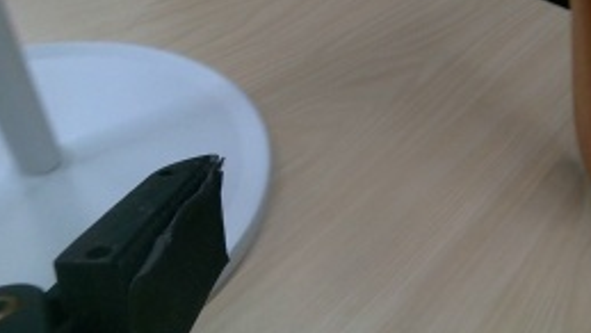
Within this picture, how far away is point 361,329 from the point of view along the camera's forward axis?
20.0 centimetres

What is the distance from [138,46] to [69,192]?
12.1 cm

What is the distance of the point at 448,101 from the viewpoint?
0.313 meters

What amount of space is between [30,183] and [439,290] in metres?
0.186

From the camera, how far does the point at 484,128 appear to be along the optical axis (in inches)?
11.57

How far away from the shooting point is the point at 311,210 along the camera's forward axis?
244mm

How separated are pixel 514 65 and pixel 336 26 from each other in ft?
0.453

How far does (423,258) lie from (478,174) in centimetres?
7.0

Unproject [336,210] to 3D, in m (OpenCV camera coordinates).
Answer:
(0.021, 0.022, 0.244)

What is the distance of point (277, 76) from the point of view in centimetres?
32.4

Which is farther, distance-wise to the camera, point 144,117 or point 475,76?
point 475,76

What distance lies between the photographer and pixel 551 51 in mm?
368

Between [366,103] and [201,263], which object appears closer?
[201,263]

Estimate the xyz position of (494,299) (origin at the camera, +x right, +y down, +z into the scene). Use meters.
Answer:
(0.087, 0.059, 0.210)

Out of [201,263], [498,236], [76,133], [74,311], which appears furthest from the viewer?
[76,133]

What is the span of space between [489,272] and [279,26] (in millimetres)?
238

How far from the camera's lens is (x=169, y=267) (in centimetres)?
7.8

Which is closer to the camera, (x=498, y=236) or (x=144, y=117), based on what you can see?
(x=498, y=236)

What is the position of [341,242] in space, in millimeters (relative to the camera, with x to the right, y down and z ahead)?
(22, 35, 231)

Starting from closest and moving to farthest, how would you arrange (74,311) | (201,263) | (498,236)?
(74,311), (201,263), (498,236)

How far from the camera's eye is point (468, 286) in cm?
21.4

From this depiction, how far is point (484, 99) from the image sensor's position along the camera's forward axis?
0.316 m

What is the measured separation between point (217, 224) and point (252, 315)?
0.117m
